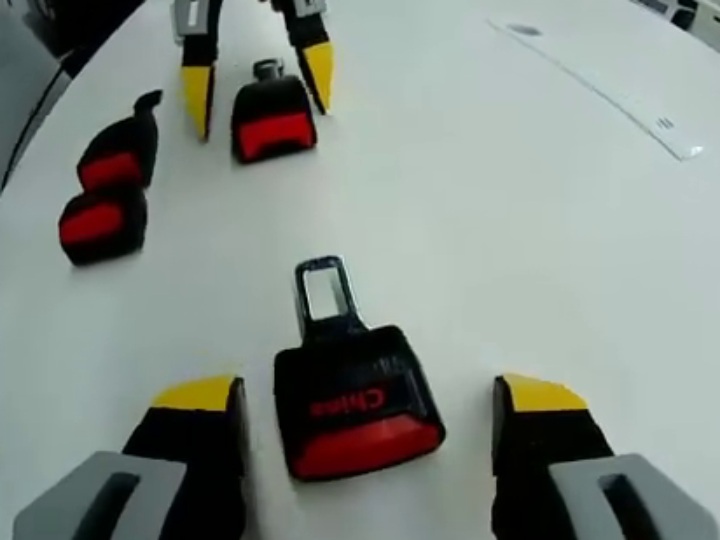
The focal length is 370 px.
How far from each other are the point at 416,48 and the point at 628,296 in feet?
0.967

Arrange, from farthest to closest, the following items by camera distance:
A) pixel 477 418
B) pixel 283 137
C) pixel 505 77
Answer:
pixel 505 77 → pixel 283 137 → pixel 477 418

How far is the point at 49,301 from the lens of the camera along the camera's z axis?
162 mm

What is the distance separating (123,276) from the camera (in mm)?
171

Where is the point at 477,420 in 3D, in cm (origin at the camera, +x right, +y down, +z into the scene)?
(4.3, 5.7, 12.5)

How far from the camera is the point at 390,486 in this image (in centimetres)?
11.4

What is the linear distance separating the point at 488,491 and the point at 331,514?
54 mm

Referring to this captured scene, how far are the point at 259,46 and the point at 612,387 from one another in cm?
42.6

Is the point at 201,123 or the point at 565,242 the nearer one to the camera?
the point at 565,242

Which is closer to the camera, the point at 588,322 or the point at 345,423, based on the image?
the point at 345,423

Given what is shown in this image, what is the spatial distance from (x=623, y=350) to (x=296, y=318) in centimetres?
14.6

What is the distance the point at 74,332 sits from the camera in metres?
0.151

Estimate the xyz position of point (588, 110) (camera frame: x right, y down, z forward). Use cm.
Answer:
(18.9, -12.3, 24.1)

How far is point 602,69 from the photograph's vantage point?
292 mm

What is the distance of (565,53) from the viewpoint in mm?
314

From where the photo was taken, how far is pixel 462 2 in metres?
0.423

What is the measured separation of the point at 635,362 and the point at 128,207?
0.262 meters

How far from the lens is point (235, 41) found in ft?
1.202

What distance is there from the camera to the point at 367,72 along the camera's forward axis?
283mm

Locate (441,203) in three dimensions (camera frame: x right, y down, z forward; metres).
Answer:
(0.043, -0.034, 0.189)

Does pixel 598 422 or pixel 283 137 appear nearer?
pixel 598 422

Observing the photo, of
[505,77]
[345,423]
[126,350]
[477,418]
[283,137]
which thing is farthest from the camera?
[505,77]

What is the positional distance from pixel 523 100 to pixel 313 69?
16.3 cm
